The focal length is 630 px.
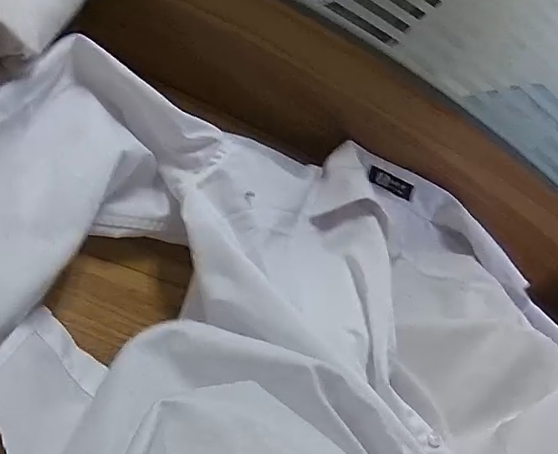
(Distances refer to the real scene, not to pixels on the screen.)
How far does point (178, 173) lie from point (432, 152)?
0.34 metres

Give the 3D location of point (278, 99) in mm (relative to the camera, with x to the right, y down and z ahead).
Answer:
(3, -122, 605)

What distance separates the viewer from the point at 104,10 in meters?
0.54

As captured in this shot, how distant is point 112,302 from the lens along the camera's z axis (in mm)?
366

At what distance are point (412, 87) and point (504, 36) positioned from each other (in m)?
0.11

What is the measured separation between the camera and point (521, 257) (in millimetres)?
734

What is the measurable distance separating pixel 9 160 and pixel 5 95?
0.128ft

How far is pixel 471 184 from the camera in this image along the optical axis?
674mm

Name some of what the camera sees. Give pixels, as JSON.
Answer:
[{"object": "white shirt", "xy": [304, 389]}]

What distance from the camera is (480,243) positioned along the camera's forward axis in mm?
623

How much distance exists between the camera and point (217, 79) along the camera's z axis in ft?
1.93

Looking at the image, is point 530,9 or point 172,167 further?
point 530,9

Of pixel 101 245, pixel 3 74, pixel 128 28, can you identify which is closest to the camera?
pixel 3 74

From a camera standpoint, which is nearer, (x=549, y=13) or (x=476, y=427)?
(x=476, y=427)

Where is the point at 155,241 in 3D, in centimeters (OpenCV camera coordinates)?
(-8.3, 0.9, 42.2)

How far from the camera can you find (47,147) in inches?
13.29

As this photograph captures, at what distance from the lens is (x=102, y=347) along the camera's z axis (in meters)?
0.34

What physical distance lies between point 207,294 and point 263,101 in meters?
0.31
